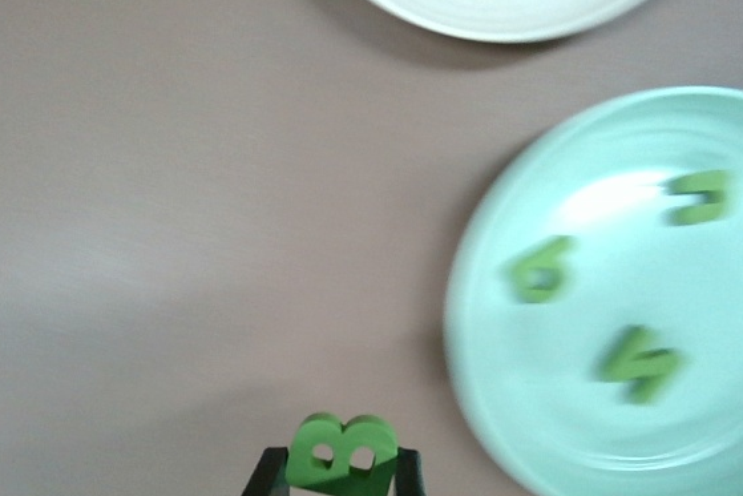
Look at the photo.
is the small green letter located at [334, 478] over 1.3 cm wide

yes

